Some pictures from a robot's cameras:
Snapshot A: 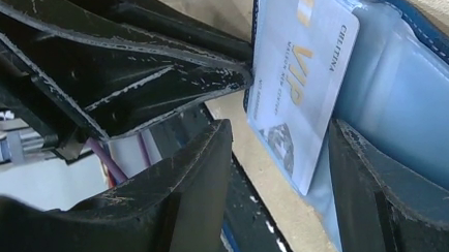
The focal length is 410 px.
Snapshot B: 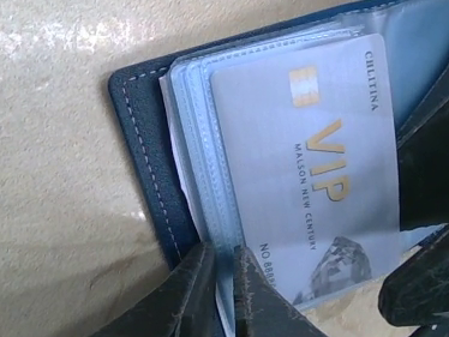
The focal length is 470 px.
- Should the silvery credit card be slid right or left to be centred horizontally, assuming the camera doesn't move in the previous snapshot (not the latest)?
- Left
